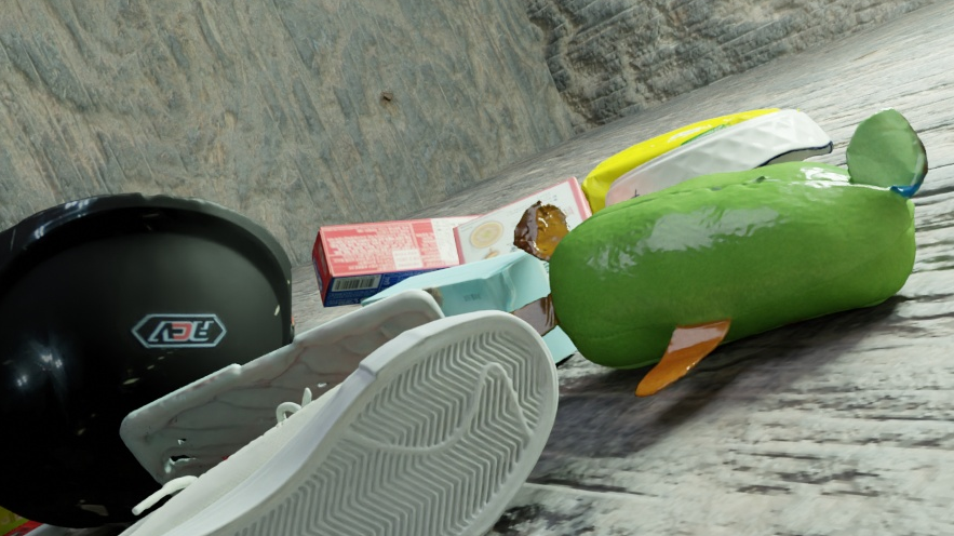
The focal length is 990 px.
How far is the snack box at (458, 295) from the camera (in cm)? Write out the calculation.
Edge pixels: (379, 293), (576, 352)
Physical span ≈ 14.4 cm
Span in pixels = √((576 − 379)² + (352 − 293)²) = 206 px
Distance from the camera = focal length × physical span / span in pixels = 990 × 14.4 / 206 = 69.2 cm
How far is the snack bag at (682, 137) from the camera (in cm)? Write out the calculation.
Edge pixels: (590, 210), (774, 108)
Physical span ≈ 22.9 cm
Span in pixels = √((774 − 590)² + (210 − 108)²) = 210 px
Distance from the camera = focal length × physical span / span in pixels = 990 × 22.9 / 210 = 108.0 cm
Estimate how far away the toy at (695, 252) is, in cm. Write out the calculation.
Edge pixels: (515, 315), (914, 207)
Physical span ≈ 22.4 cm
Span in pixels = √((914 − 515)² + (315 − 207)²) = 413 px
Distance from the camera = focal length × physical span / span in pixels = 990 × 22.4 / 413 = 53.7 cm
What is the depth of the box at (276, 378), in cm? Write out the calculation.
Edge pixels: (136, 458), (438, 307)
Physical span ≈ 19.5 cm
Span in pixels = √((438 − 136)² + (458 − 307)²) = 338 px
Distance from the camera = focal length × physical span / span in pixels = 990 × 19.5 / 338 = 57.1 cm
